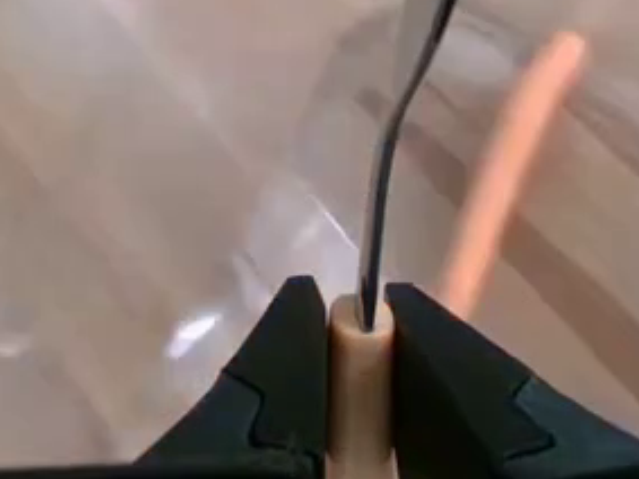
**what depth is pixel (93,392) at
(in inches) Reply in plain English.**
From where the picture was taken, pixel (93,392) is about 9.8 in away.

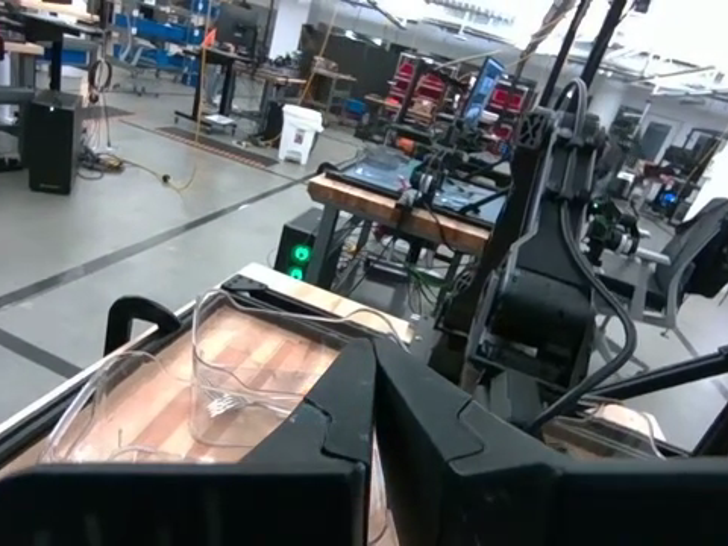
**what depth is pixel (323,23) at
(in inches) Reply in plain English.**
From where the picture was taken, pixel (323,23) is about 210.8 in away.

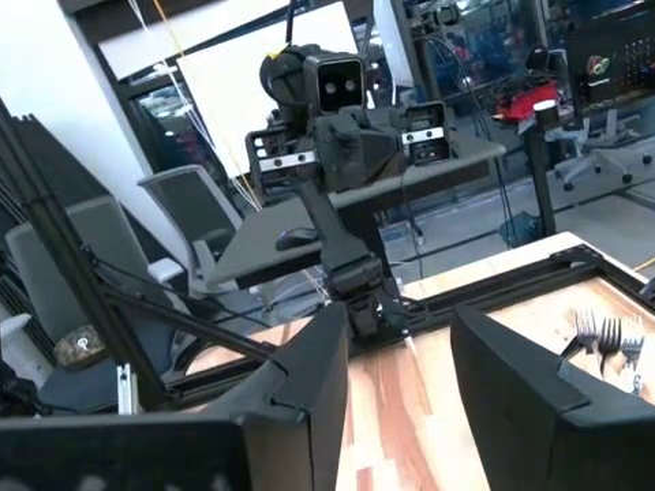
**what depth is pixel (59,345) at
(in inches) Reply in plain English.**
From where the picture was taken, pixel (59,345) is about 74.0 in away.

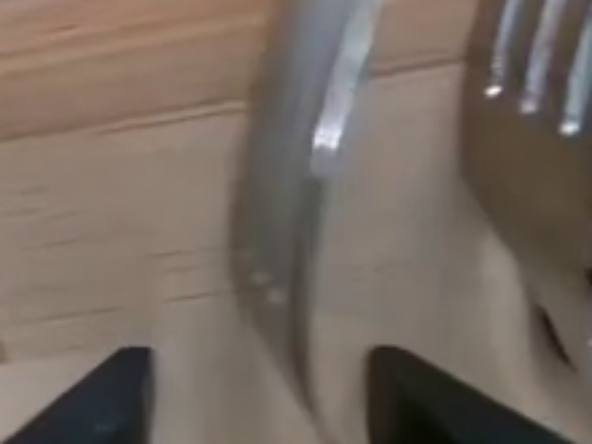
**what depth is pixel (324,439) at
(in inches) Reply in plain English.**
From where the picture was taken, pixel (324,439) is about 4.6 in away.

